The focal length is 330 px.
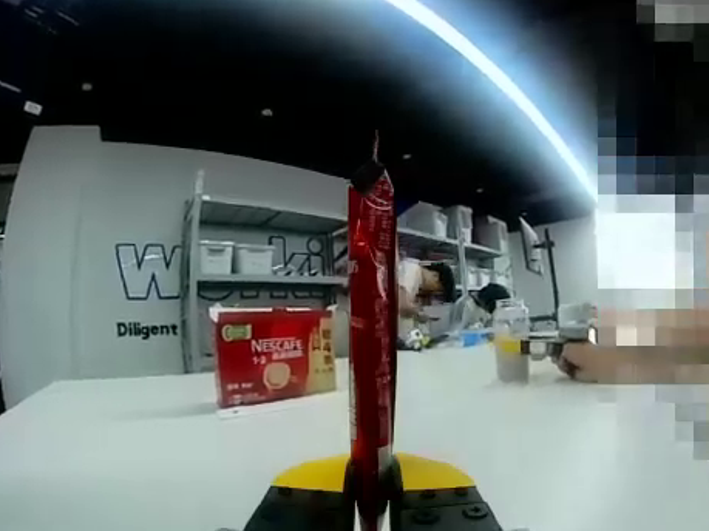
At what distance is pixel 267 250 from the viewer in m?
2.412

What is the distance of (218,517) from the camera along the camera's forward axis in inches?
6.69

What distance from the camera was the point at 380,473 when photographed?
0.082 m

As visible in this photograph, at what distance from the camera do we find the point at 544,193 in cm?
443.8

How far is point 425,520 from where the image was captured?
0.058 m

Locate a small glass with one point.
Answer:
(513, 341)

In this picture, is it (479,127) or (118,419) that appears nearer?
(118,419)

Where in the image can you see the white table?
[101,456]

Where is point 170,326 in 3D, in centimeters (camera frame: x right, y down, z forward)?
(-152.5, 45.2, 233.9)

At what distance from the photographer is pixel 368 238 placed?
86mm

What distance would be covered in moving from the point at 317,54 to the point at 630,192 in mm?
4843

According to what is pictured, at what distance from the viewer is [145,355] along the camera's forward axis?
2.162 m

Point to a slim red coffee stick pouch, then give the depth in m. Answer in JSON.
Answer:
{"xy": [373, 334], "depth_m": 0.083}

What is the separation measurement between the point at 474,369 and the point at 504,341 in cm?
23.0

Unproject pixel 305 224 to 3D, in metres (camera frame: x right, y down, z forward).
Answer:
(-0.456, -0.380, 2.962)

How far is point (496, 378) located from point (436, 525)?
25.47 inches

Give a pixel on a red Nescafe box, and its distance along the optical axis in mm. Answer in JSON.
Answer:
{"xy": [271, 352], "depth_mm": 567}

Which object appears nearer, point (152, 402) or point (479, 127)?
point (152, 402)

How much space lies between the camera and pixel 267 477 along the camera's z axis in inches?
9.76

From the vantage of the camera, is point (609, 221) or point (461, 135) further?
point (609, 221)

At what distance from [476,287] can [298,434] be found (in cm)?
403.6
